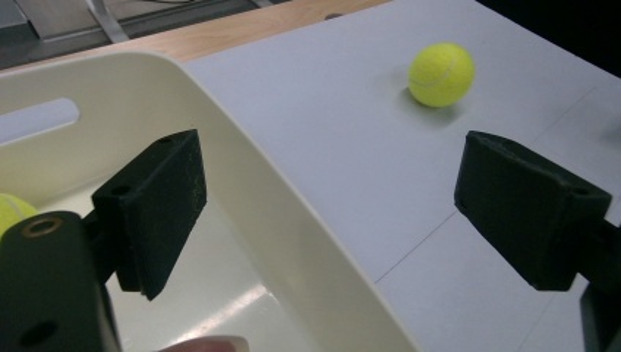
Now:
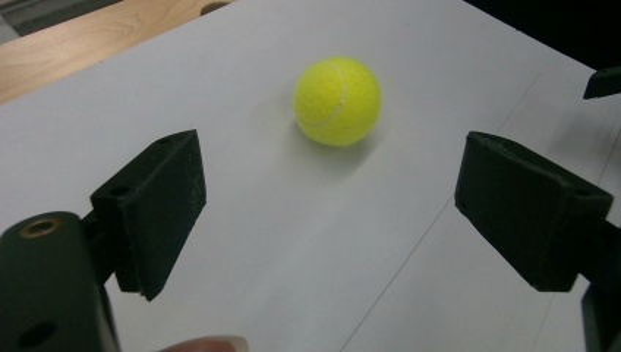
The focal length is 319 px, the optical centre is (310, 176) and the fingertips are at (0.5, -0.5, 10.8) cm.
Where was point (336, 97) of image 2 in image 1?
[447, 64]
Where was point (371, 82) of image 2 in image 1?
[471, 60]
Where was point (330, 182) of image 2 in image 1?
[424, 132]
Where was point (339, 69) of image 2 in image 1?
[449, 48]
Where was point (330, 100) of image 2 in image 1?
[442, 66]
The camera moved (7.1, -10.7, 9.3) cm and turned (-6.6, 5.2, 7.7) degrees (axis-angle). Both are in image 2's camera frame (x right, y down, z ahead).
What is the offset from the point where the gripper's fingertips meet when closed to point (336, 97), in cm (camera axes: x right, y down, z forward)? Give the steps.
Same point in image 1: (447, 64)
Lens distortion: small
Without the rotation = (447, 64) rotated by (6.6, -5.2, -7.7) degrees = (401, 9)
Disparity in y = 9 - 97 = -88 px
Pixels from centre = 9 - 176 = -167 px
Depth = (focal length * move down - pixels from centre * move ahead) / disparity = (319 * (-10.7) - (-167) * 9.3) / (-88) = (-3413.3 - (-1553.1)) / (-88) = -1860.2 / (-88) = 21.1 cm
Right of the camera = (x - centre x) * depth / focal length = (336 - 310) * 21.1 / 319 = 1.7 cm
Down from the camera = (y - centre y) * depth / focal length = (97 - 176) * 21.1 / 319 = -5.2 cm
Offset = (right, down, depth) - fingertips = (1.7, -5.2, 21.1) - (0.5, -0.5, 10.8) = (1.2, -4.7, 10.3) cm
Between the fingers? no
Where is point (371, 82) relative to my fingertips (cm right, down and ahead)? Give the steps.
Same point in image 1: (471, 60)
Lens distortion: small
Without the rotation = (471, 60) rotated by (6.6, -5.2, -7.7) degrees = (424, 3)
Disparity in y = 3 - 82 = -79 px
Pixels from centre = 3 - 176 = -173 px
Depth = (focal length * move down - pixels from centre * move ahead) / disparity = (319 * (-10.7) - (-173) * 9.3) / (-79) = (-3413.3 - (-1608.9)) / (-79) = -1804.4 / (-79) = 22.8 cm
Right of the camera = (x - centre x) * depth / focal length = (371 - 310) * 22.8 / 319 = 4.4 cm
Down from the camera = (y - centre y) * depth / focal length = (82 - 176) * 22.8 / 319 = -6.7 cm
Offset = (right, down, depth) - fingertips = (4.4, -6.7, 22.8) - (0.5, -0.5, 10.8) = (3.9, -6.2, 12.0) cm
Between the fingers? no
